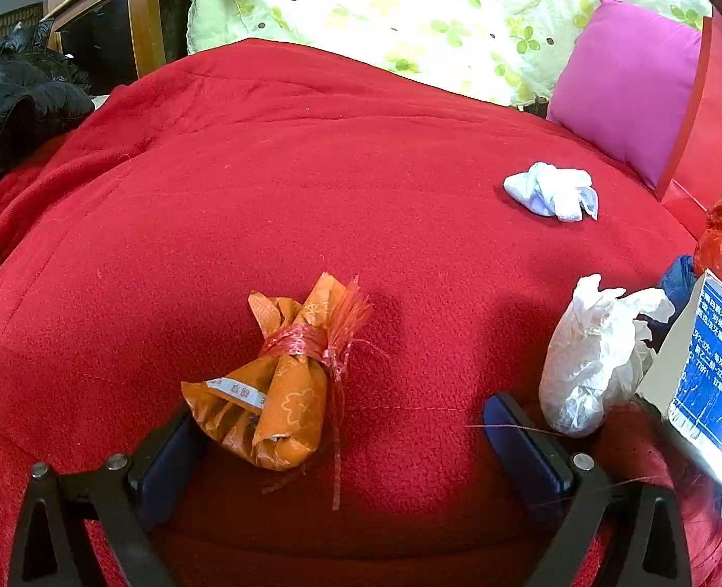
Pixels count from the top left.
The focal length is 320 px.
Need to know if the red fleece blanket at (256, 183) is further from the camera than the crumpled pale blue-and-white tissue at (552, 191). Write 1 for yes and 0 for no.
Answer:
1
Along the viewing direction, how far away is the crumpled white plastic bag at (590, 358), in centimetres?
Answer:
7.3 cm
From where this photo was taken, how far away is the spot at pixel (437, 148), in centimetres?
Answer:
25.0 cm
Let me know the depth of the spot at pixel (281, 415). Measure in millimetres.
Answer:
79 mm
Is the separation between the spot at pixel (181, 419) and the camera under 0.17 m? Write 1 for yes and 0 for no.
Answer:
1
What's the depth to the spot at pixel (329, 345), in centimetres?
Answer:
9.9 cm
